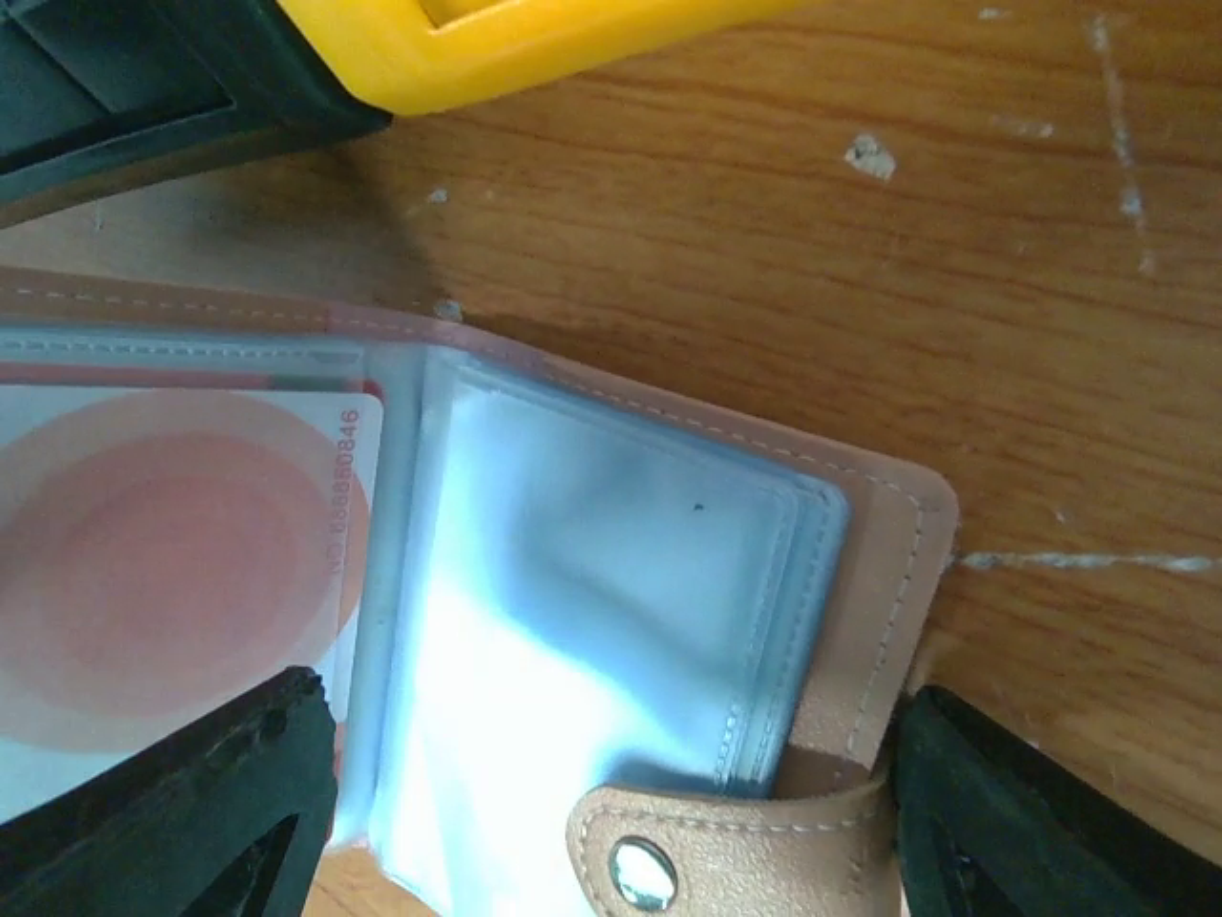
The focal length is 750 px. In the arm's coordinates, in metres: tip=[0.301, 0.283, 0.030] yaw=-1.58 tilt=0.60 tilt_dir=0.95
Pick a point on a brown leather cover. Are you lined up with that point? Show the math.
Brown leather cover: pixel (749, 858)
Where the gripper would land, going straight down: (644, 689)
Offset right in the image ≈ 0.017 m
Offset up in the image ≈ -0.016 m
Image right, in the arm's axes = (cos(yaw), sin(yaw)) = (cos(-1.58), sin(-1.58)) = (-0.009, -1.000)
Image up, in the arm's axes = (-sin(yaw), cos(yaw)) = (1.000, -0.009)
Move = offset right * image right + offset up * image up = 0.017 * (-0.009, -1.000) + (-0.016) * (1.000, -0.009) = (-0.016, -0.017) m
Target = tip + move = (0.301, 0.283) + (-0.016, -0.017) = (0.285, 0.266) m
Distance to move = sqrt((-0.016)^2 + (-0.017)^2) = 0.023 m
Lined up (within 0.02 m)? 0.023 >= 0.02, so no
